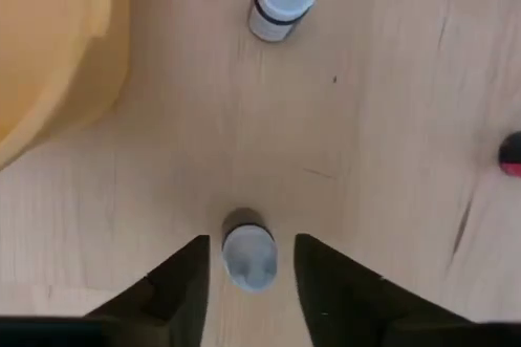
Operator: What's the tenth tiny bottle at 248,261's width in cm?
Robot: 1.7
